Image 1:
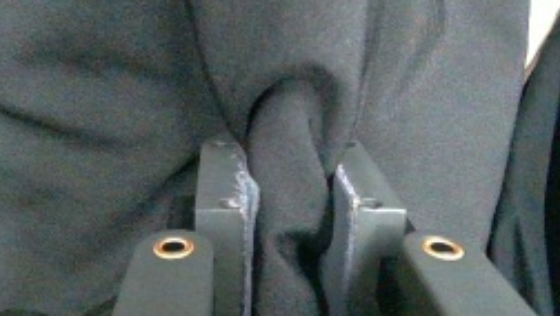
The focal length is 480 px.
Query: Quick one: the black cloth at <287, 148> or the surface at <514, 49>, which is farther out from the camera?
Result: surface at <514, 49>
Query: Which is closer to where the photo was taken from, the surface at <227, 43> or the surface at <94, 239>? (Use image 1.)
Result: surface at <227, 43>
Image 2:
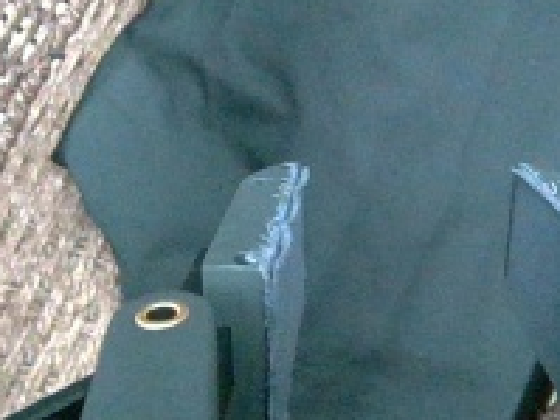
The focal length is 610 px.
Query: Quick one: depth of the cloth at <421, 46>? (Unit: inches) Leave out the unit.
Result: 7.7
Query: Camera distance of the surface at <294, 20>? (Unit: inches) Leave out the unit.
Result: 8.1
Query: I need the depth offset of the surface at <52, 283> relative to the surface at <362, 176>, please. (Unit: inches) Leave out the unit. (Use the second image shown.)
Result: 2.6
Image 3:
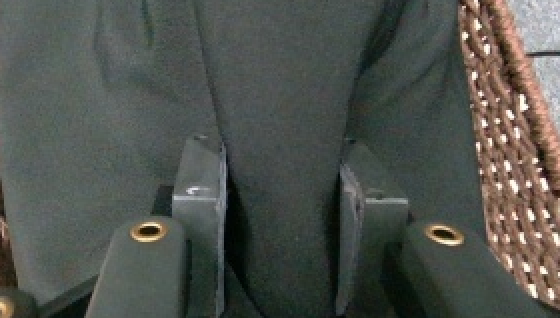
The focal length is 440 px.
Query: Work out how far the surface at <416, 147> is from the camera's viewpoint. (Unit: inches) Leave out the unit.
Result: 4.8
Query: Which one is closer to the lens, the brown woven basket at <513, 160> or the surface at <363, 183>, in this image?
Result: surface at <363, 183>
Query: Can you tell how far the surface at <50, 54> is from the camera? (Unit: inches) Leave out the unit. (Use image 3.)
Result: 4.5
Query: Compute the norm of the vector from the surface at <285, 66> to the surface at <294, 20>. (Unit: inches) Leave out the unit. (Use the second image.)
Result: 0.6
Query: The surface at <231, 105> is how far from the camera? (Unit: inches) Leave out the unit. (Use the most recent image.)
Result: 3.5
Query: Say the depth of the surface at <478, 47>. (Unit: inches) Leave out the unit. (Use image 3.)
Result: 9.5
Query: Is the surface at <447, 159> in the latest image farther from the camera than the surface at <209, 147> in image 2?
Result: no
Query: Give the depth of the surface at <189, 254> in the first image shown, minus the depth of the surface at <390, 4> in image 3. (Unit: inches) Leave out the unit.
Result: -2.0
